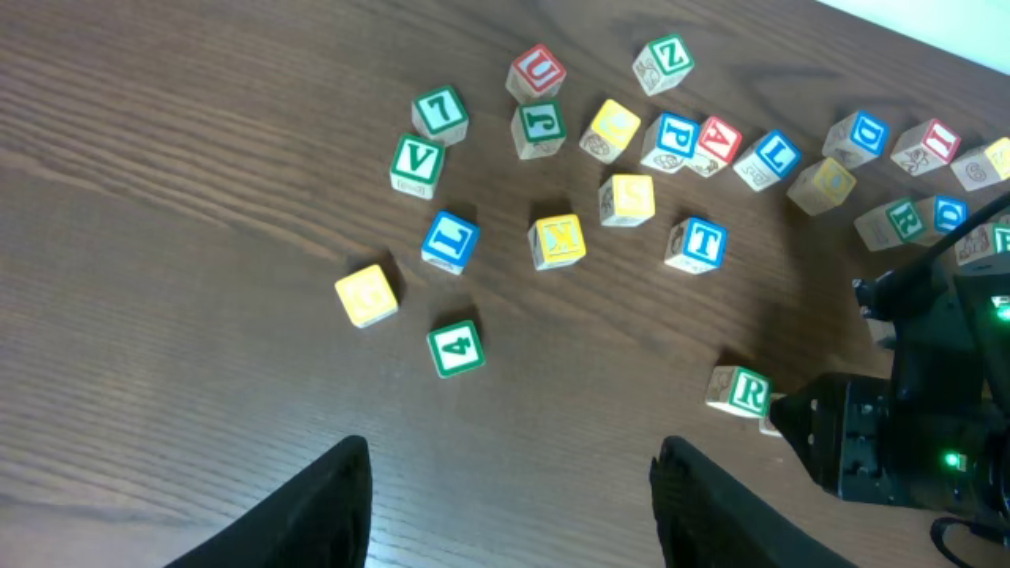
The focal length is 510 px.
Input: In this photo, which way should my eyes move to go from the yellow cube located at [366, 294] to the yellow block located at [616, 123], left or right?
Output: right
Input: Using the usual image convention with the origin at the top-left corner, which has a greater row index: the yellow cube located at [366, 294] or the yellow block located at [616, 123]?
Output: the yellow cube
